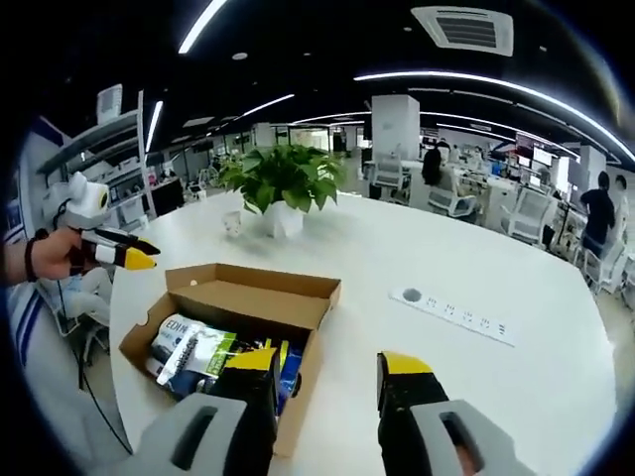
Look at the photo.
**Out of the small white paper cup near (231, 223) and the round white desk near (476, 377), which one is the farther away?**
the small white paper cup

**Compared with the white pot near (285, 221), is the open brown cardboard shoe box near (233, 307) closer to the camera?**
yes

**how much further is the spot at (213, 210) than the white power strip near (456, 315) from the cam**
72.0 centimeters

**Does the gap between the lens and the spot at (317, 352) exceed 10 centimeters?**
yes

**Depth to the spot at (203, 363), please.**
20.5 centimeters

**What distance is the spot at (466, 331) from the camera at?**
30.3 centimeters

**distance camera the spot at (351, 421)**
20.1 centimeters

